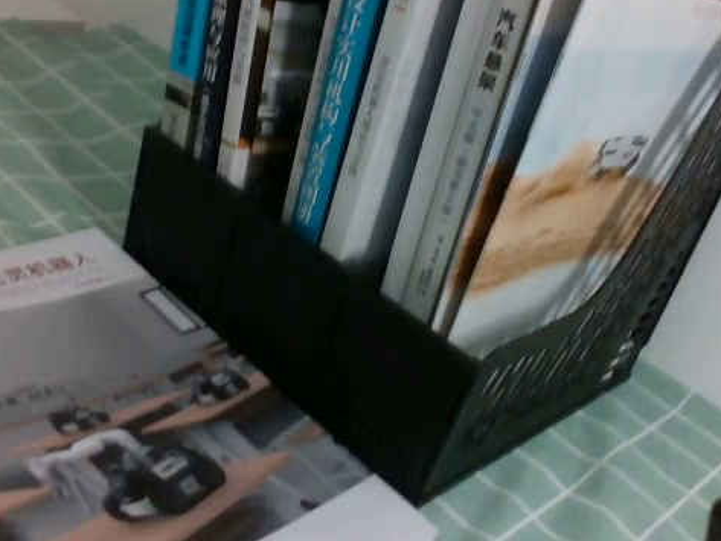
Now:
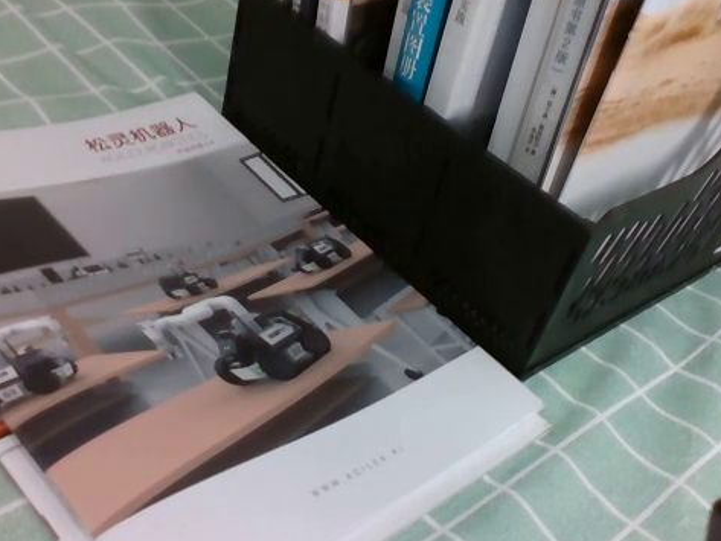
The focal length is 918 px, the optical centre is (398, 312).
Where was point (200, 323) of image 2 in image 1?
[89, 459]
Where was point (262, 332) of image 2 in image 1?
[155, 466]
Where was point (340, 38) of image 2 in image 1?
[240, 184]
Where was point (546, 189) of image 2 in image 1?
[436, 328]
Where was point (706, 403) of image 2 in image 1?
[596, 526]
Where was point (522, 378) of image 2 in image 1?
[417, 505]
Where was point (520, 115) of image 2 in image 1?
[411, 259]
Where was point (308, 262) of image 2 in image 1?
[205, 394]
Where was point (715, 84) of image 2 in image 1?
[591, 231]
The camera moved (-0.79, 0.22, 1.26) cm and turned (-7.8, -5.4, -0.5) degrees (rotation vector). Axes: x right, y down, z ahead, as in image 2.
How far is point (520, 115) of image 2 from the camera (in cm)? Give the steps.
Match in image 1: (411, 259)
Lens distortion: small
Without the rotation = (411, 259) rotated by (7.8, 5.4, 0.5) degrees = (500, 132)
Disparity in x = 500 - 520 = -20 px
Pixels from centre = 500 - 398 = 102 px
Depth = (focal length * move right - pixels from centre * move ahead) / disparity = (918 * (-0.79) - 102 * 1.26) / (-20) = (-725.22 - 128.52) / (-20) = -853.74 / (-20) = 42.7 cm
